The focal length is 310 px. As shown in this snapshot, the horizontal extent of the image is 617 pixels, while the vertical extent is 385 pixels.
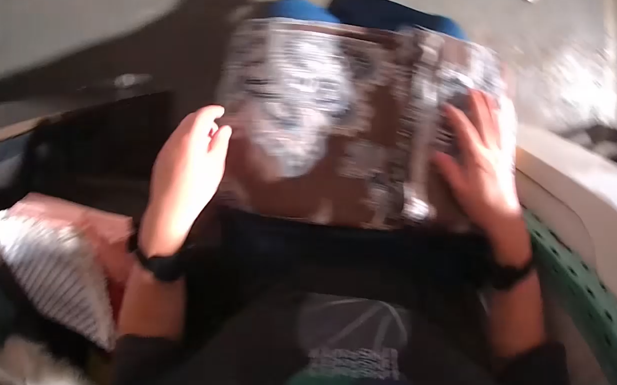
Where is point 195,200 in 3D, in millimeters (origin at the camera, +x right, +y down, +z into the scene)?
(-122, 11, 320)

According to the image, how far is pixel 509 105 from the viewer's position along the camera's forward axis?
1.174 ft

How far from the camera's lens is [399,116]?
355 mm

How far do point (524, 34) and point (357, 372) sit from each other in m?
1.43

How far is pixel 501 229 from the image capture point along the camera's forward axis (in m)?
0.30

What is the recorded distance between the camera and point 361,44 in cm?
36.6

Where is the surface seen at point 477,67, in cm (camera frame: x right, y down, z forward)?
(22.9, -15.3, 33.6)

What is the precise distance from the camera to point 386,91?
1.212 feet

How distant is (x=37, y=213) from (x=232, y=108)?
14.89 inches

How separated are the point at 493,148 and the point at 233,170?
1.072ft

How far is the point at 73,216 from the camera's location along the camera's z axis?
372 millimetres

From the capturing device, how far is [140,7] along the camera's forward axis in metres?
0.92

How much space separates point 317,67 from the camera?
361 mm

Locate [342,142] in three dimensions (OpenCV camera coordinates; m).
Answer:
(0.042, -0.061, 0.375)

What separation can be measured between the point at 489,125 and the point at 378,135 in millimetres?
147

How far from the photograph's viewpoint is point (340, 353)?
0.28 m
